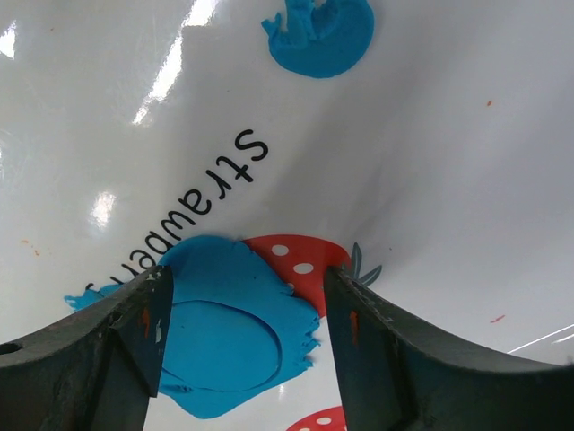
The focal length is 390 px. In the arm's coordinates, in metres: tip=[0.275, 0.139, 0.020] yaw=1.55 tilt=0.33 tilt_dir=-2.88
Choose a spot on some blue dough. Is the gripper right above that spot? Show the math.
Blue dough: at (317, 49)
Where the gripper would land: (245, 270)
Gap right in the picture: about 0.019 m
Gap up in the picture: about 0.079 m
Picture right, in the arm's axes = (cos(yaw), sin(yaw)) = (cos(1.55), sin(1.55)) = (0.021, 1.000)
Picture up, in the arm's axes = (-sin(yaw), cos(yaw)) = (-1.000, 0.021)
Move = gap right * picture right + gap up * picture up = 0.019 * (0.021, 1.000) + 0.079 * (-1.000, 0.021) = (-0.079, 0.021) m
New position = tip + move = (0.275, 0.139) + (-0.079, 0.021) = (0.196, 0.160) m
Distance to move = sqrt((-0.079)^2 + 0.021^2) = 0.082 m
Lined up (within 0.02 m)? 0.082 >= 0.02, so no
